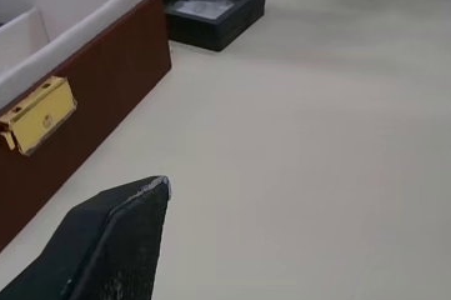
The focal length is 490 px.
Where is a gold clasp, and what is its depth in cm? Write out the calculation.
Location: (28, 125)
Edges: (26, 98), (52, 132)
Size in pixels = sqrt((52 - 26)^2 + (132 - 98)^2) = 43 px
True size ≈ 1.7 cm
Depth = focal length * true size / size in pixels = 490 * 1.7 / 43 = 19.4 cm
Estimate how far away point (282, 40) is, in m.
0.342
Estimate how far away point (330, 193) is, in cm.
22.7
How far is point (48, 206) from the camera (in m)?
0.216
